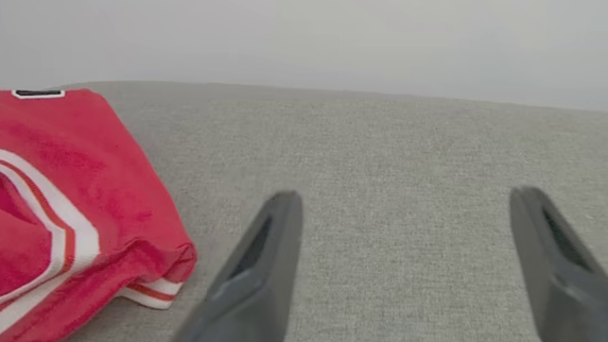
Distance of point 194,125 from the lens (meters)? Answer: 0.402 m
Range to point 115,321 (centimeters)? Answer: 26.6 cm
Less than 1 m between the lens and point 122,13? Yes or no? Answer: Yes
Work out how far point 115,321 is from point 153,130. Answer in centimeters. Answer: 16.9 cm
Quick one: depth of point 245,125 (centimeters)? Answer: 39.7 cm
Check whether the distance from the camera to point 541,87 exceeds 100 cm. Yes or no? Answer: No
